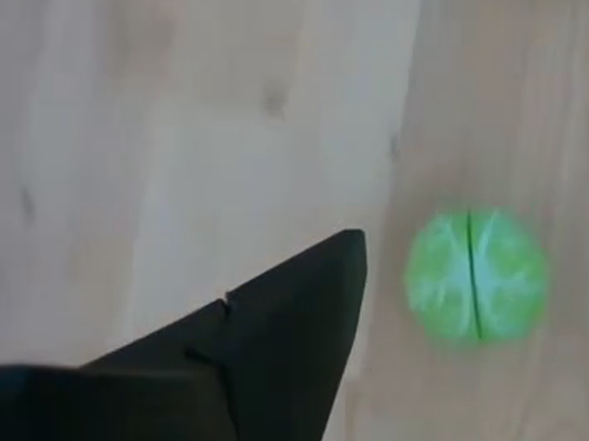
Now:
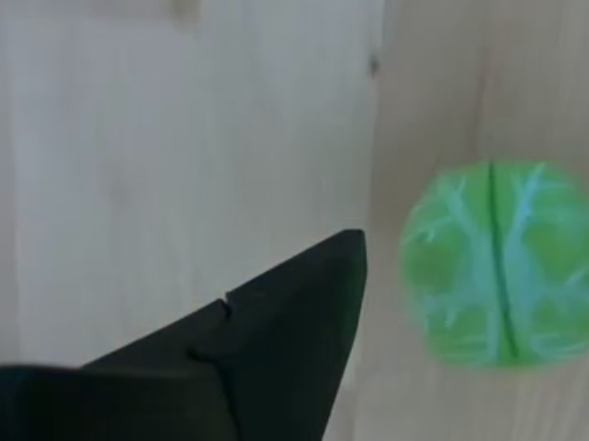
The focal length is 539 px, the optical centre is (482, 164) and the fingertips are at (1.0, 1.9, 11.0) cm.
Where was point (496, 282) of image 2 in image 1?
[470, 278]
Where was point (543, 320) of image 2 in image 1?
[499, 305]
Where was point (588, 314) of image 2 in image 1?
[527, 304]
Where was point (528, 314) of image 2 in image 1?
[489, 299]
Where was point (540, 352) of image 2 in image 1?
[496, 329]
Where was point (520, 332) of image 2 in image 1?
[484, 312]
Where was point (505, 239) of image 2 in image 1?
[476, 252]
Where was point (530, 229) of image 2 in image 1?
[490, 246]
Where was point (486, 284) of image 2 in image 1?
[464, 278]
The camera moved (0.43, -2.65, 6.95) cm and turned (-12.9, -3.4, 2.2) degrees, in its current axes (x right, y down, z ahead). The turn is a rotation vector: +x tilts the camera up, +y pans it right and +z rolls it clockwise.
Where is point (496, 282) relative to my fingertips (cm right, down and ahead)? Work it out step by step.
In image 1: (470, 278)
Lens distortion: small
Without the rotation = (470, 278) rotated by (12.9, 3.4, -2.2) degrees = (504, 155)
Parallax in y = 155 − 282 = -127 px
Pixels from centre = 155 − 164 = -9 px
Depth = (focal length × move down − pixels from centre × move ahead) ÷ parallax = (539 × (-2.65) − (-9) × 6.95) ÷ (-127) = (-1428.35 − (-62.55)) ÷ (-127) = -1365.8 ÷ (-127) = 10.8 cm
Right of the camera = (x − centre x) × depth ÷ focal length = (496 − 482) × 10.8 ÷ 539 = 0.3 cm
Down from the camera = (y − centre y) × depth ÷ focal length = (282 − 164) × 10.8 ÷ 539 = 2.4 cm
From the fingertips = (right, down, depth) − fingertips = (0.3, 2.4, 10.8) − (1.0, 1.9, 11.0) = (-0.7, 0.5, -0.2) cm
Between the fingers? yes
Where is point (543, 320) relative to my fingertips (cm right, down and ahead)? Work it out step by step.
In image 1: (499, 305)
Lens distortion: small
Without the rotation = (499, 305) rotated by (12.9, 3.4, -2.2) degrees = (533, 180)
Parallax in y = 180 − 320 = -140 px
Pixels from centre = 180 − 164 = 16 px
Depth = (focal length × move down − pixels from centre × move ahead) ÷ parallax = (539 × (-2.65) − 16 × 6.95) ÷ (-140) = (-1428.35 − 111.2) ÷ (-140) = -1539.55 ÷ (-140) = 11.0 cm
Right of the camera = (x − centre x) × depth ÷ focal length = (543 − 482) × 11.0 ÷ 539 = 1.2 cm
Down from the camera = (y − centre y) × depth ÷ focal length = (320 − 164) × 11.0 ÷ 539 = 3.2 cm
From the fingertips = (right, down, depth) − fingertips = (1.2, 3.2, 11.0) − (1.0, 1.9, 11.0) = (0.2, 1.3, 0.0) cm
Between the fingers? maybe
